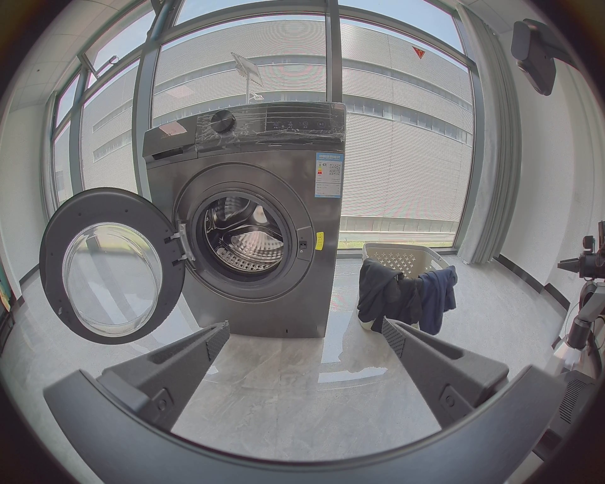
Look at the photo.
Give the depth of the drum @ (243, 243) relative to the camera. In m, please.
Around 0.780 m.
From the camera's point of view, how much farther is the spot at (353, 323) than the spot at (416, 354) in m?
Around 0.666 m.
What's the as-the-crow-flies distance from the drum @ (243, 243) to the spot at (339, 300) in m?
Around 0.607 m.
